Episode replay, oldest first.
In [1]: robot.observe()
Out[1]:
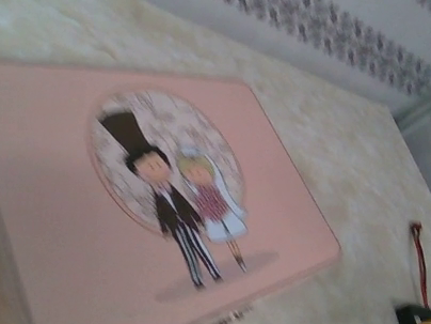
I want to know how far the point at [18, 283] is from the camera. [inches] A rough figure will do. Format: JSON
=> {"answer_in": 7}
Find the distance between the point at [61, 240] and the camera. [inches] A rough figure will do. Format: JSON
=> {"answer_in": 8}
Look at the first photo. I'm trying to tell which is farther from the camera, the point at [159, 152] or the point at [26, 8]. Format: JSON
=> {"answer": "point at [26, 8]"}
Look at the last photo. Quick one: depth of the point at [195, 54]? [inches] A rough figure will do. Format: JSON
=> {"answer_in": 21}
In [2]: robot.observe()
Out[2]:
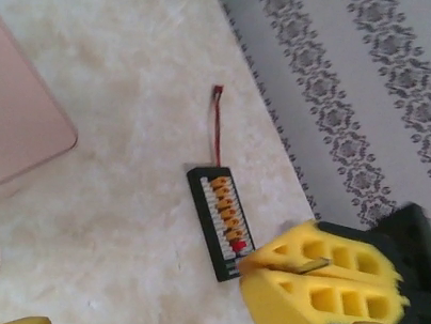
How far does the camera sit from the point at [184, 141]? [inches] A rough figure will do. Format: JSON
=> {"answer_in": 22}
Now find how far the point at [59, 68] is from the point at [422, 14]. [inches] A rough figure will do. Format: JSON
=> {"answer_in": 21}
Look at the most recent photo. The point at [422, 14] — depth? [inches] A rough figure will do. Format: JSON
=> {"answer_in": 26}
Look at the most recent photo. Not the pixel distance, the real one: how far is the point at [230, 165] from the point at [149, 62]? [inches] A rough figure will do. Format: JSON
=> {"answer_in": 7}
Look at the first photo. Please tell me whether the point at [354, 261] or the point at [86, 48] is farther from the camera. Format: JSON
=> {"answer": "point at [354, 261]"}
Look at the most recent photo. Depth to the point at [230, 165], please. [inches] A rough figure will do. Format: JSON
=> {"answer_in": 24}
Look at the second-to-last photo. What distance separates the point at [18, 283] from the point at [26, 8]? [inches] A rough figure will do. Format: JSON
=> {"answer_in": 12}
